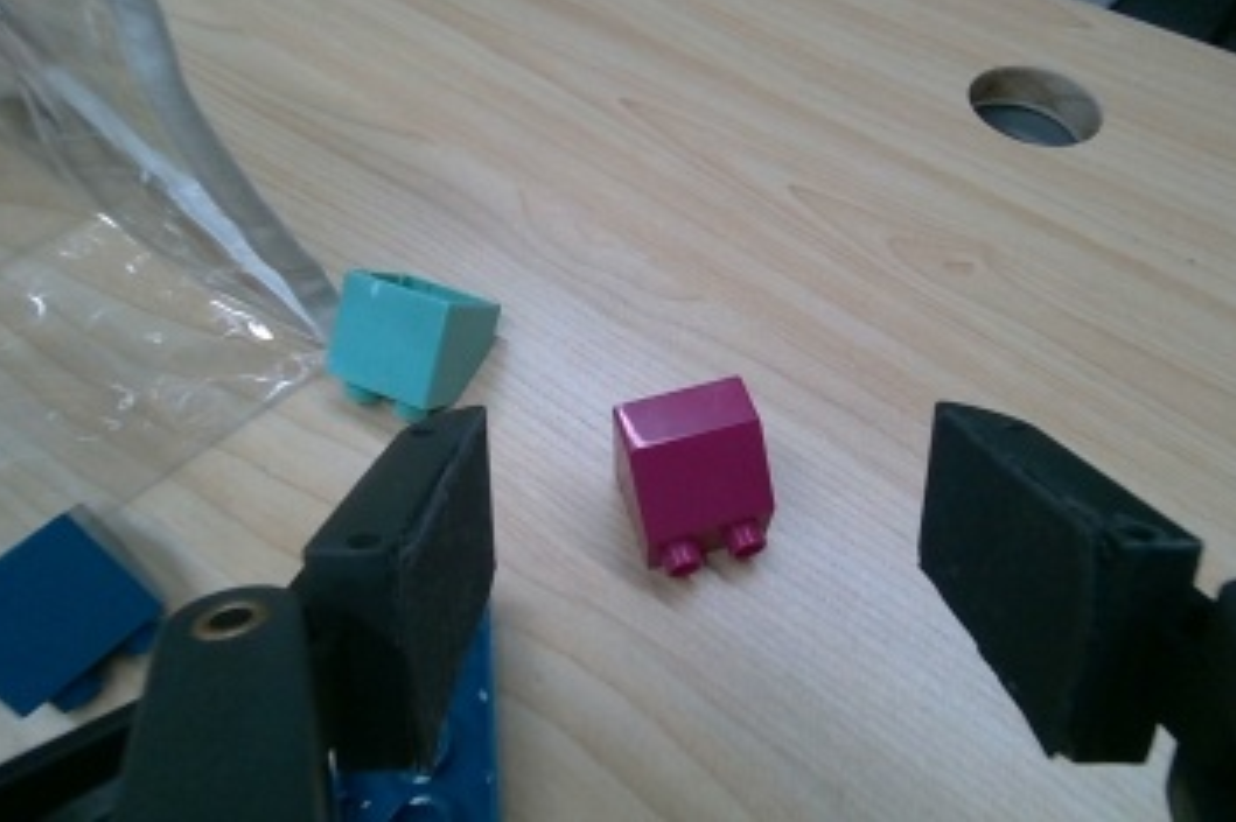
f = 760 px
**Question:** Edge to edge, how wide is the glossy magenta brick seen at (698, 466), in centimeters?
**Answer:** ~3.3 centimeters

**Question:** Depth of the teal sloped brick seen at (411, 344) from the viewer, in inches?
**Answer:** ~7.7 inches

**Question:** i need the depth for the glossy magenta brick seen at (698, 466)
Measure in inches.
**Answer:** ~6.8 inches

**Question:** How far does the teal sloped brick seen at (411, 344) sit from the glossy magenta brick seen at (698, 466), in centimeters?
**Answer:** ~8.1 centimeters

